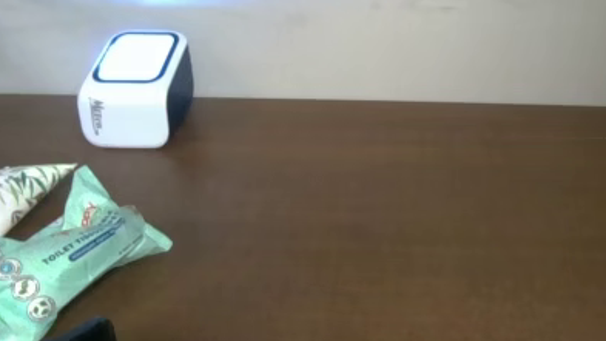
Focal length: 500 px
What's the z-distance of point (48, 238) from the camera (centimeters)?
About 33.6 centimeters
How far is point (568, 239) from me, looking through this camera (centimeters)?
About 37.3 centimeters
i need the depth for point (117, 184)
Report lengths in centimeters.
About 47.9 centimeters
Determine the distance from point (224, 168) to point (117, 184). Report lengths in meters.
About 0.095 meters
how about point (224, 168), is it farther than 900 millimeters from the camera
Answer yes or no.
No
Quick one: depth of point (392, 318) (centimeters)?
About 31.8 centimeters
